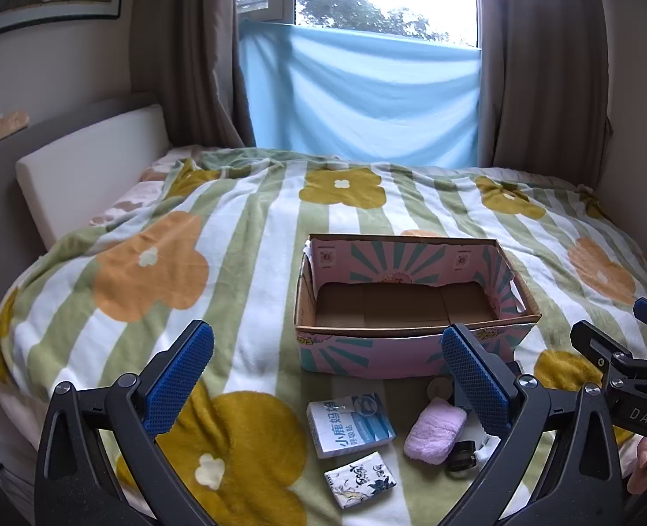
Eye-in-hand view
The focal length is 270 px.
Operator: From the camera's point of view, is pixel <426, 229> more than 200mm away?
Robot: yep
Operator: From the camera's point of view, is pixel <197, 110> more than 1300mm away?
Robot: nope
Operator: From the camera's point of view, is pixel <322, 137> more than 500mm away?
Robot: yep
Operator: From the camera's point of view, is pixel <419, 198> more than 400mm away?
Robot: yep
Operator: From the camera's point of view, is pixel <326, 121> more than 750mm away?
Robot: yep
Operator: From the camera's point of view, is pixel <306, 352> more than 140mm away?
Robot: yep
